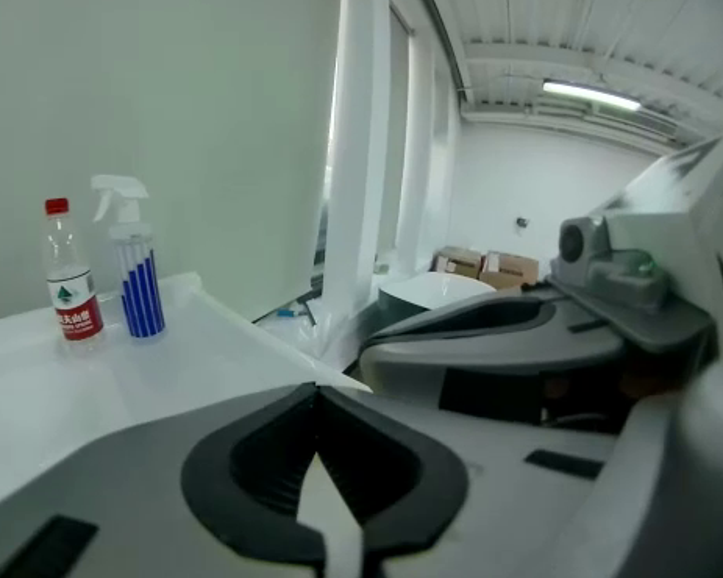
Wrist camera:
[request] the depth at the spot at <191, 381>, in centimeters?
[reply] Roughly 23.1 cm
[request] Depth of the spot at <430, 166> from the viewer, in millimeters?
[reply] Roughly 1914 mm
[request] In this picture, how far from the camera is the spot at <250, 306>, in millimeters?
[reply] Roughly 881 mm
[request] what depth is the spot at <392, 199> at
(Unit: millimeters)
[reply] Roughly 1858 mm
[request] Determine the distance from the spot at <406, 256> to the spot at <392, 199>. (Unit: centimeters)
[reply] Roughly 55.4 cm
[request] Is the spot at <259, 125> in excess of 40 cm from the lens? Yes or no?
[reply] Yes
